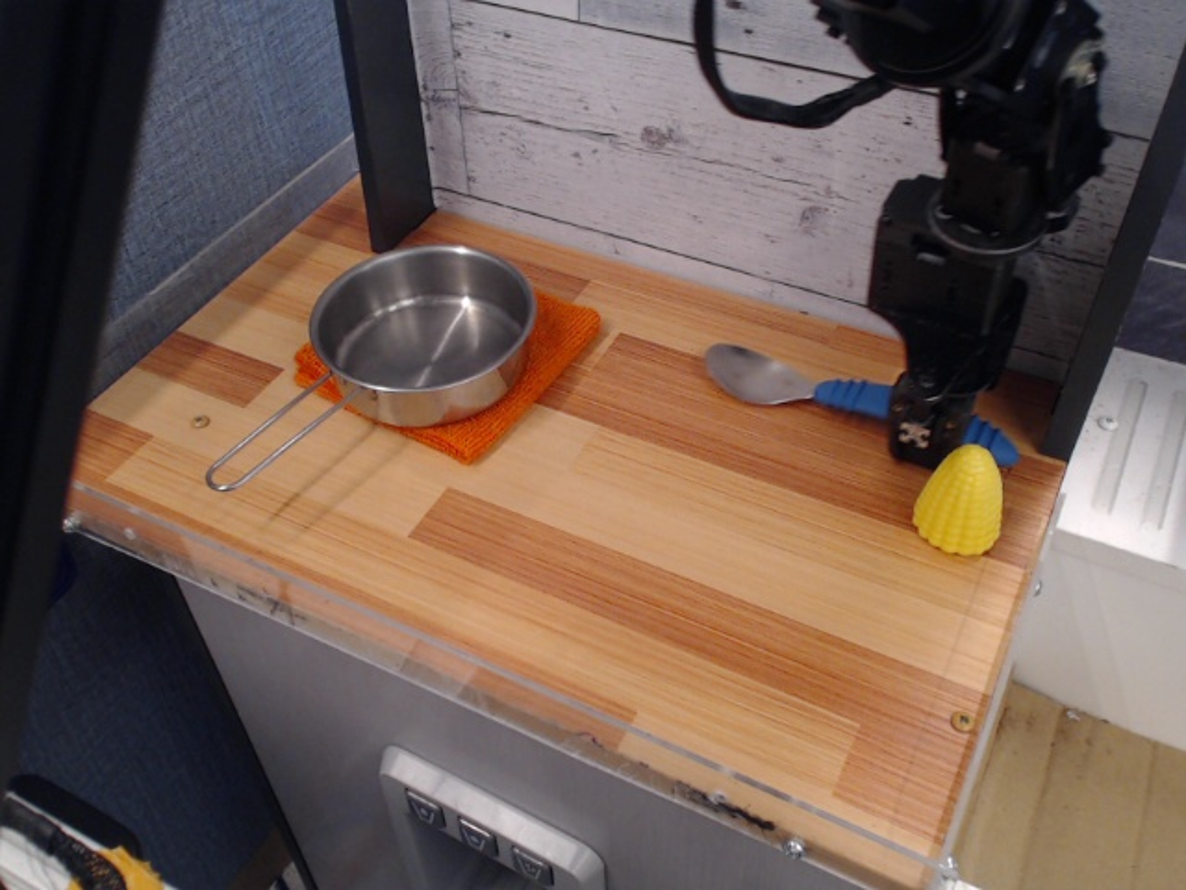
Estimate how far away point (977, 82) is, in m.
0.32
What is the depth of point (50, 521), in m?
0.16
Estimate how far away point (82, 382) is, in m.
0.15
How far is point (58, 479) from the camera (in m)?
0.15
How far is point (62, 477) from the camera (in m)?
0.16
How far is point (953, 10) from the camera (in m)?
0.27
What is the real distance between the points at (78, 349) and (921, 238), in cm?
32.3
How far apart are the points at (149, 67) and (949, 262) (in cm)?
32.6
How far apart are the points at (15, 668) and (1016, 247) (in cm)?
33.5
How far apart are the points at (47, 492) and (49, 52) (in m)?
0.06
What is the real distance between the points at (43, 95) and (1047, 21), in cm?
27.6
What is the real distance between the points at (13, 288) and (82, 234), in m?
0.01
